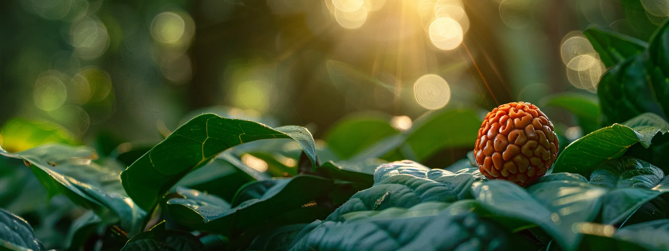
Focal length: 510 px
In the real scene, the green leaf at [199, 152] and the orange-brown bead at [516, 143] are separated by 103 mm, point to point.
The estimated depth of the orange-brown bead at [516, 143] from the camera is 160 mm.
The camera depth at the green leaf at [199, 152] is 174 mm.
